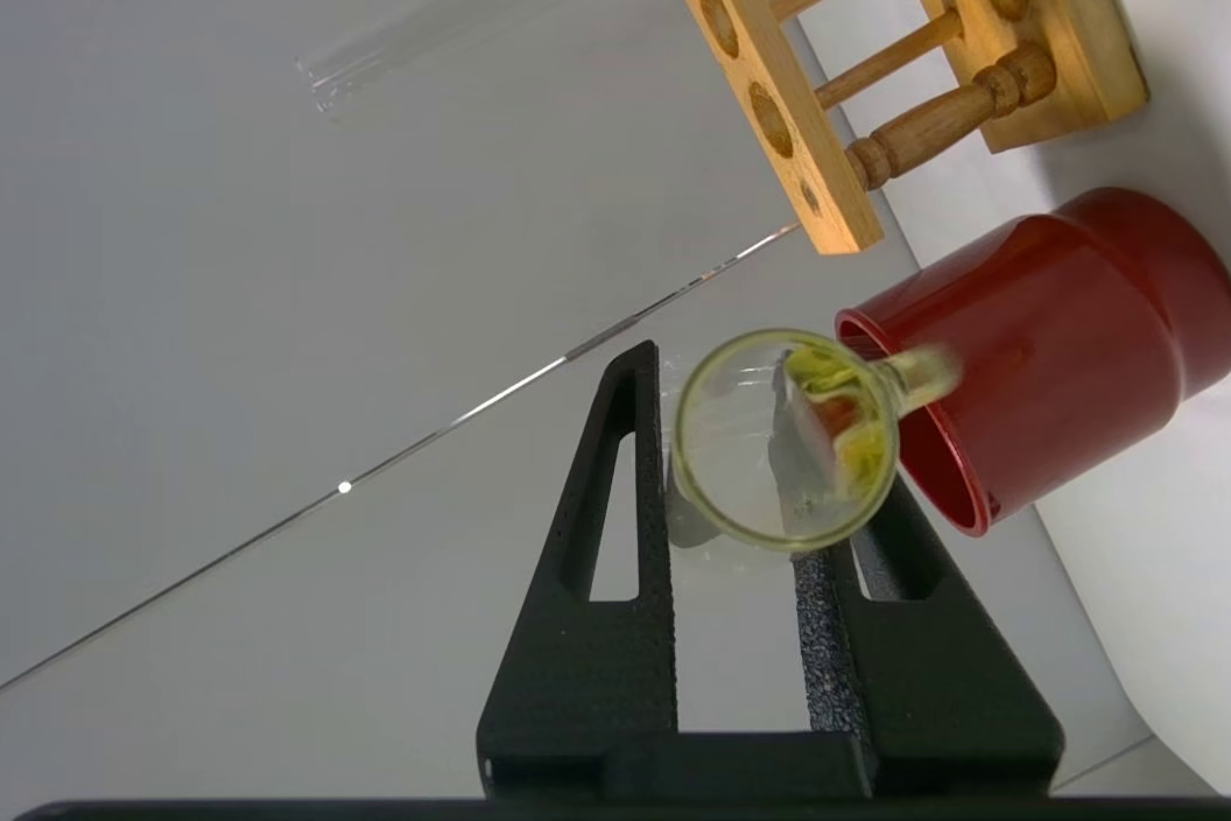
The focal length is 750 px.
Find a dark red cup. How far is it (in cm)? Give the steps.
Location: (1080, 306)
Endpoints: (992, 231), (1112, 456)
Apparent size = √((1112 - 992)² + (456 - 231)²) = 255 px
Real size ≈ 7.5 cm
Distance = focal length · real size / apparent size = 750 · 7.5 / 255 = 22.1 cm
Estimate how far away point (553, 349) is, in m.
0.417
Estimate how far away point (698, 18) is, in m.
0.215
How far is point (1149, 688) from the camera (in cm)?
43.9
